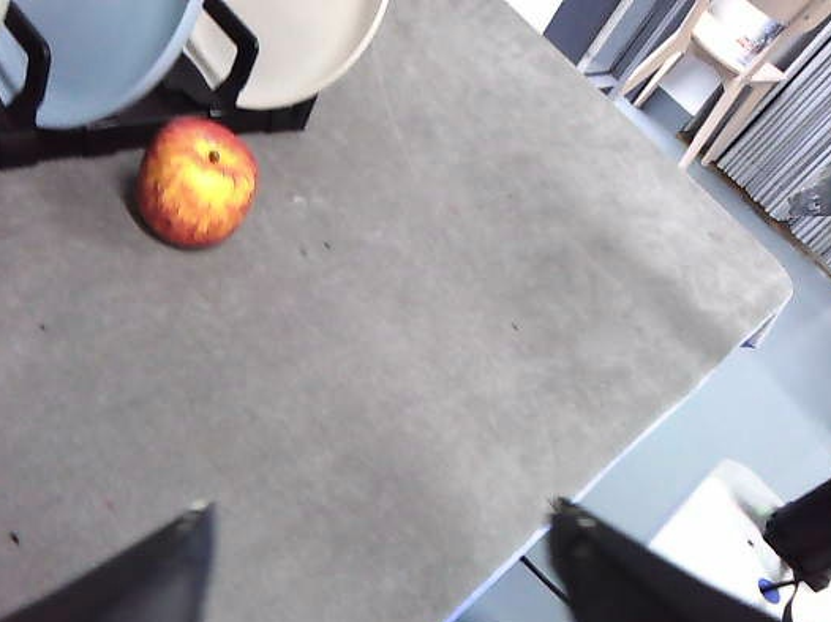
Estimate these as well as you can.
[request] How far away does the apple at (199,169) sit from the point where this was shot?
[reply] 42.5 centimeters
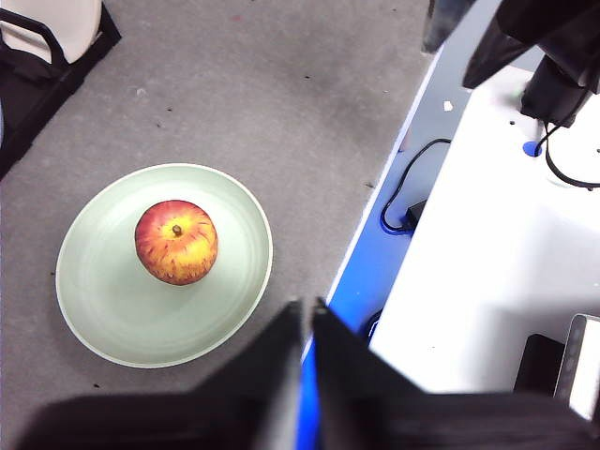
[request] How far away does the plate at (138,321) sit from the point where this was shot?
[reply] 39.5 centimeters
